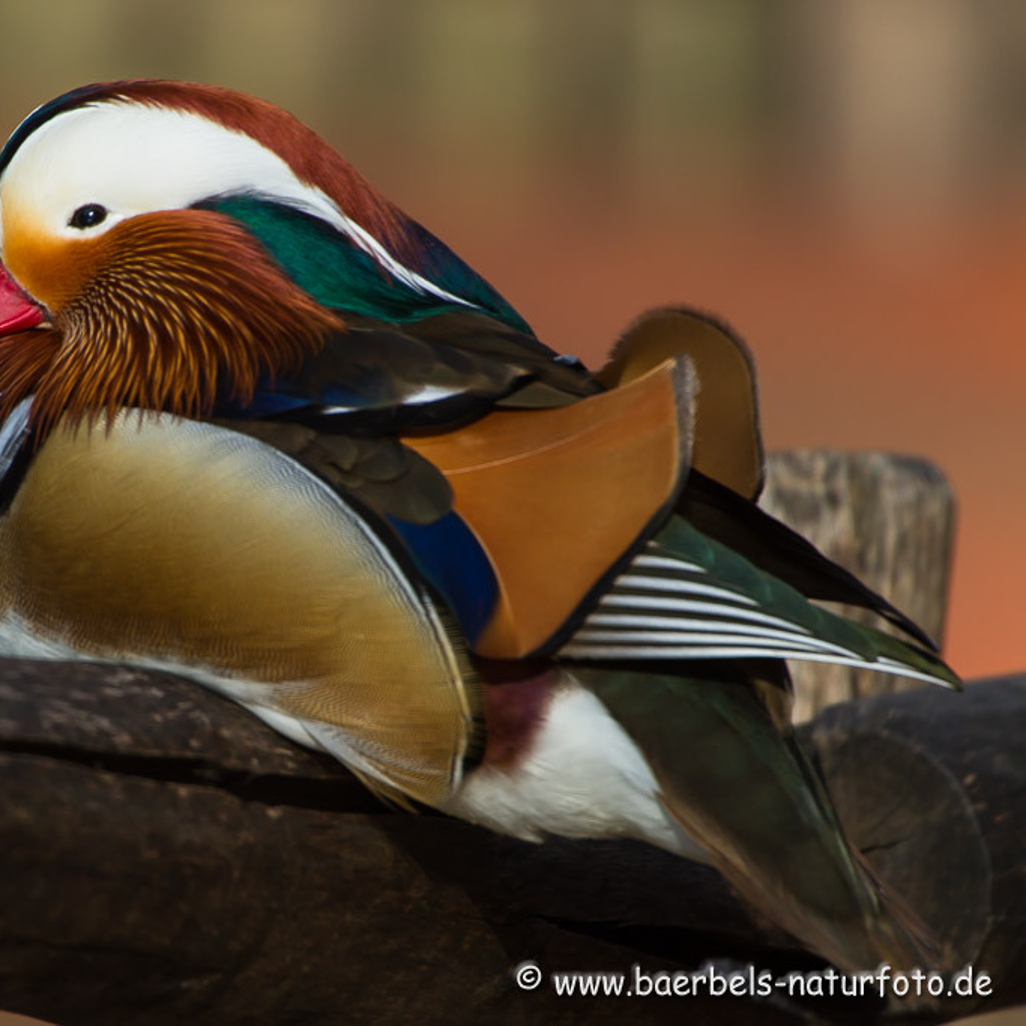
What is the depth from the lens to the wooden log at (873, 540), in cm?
586.9
